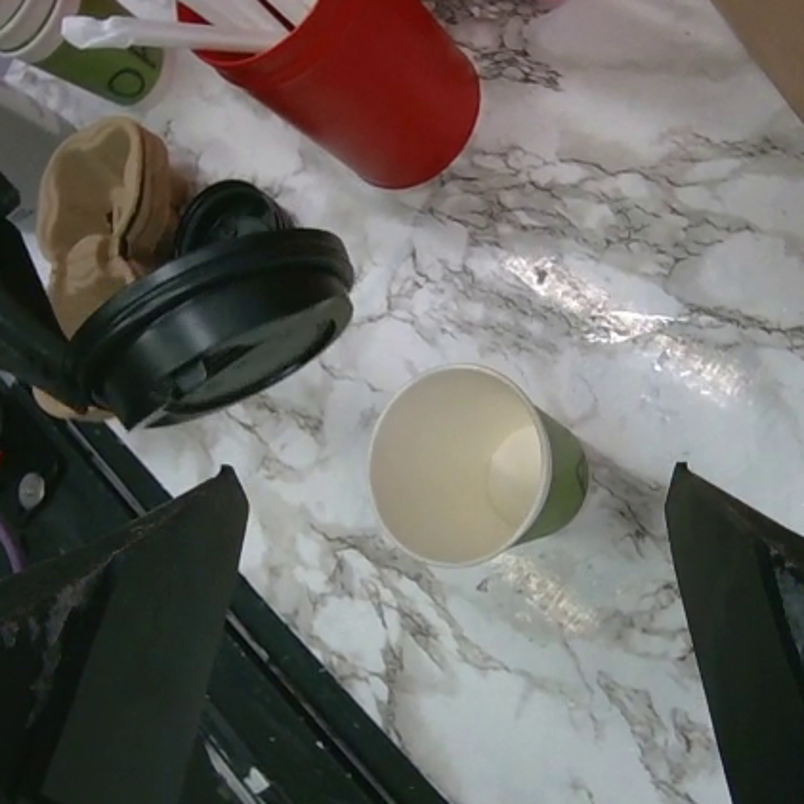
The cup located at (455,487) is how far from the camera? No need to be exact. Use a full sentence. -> Along the camera's viewing axis, the cup located at (455,487) is 41 cm out.
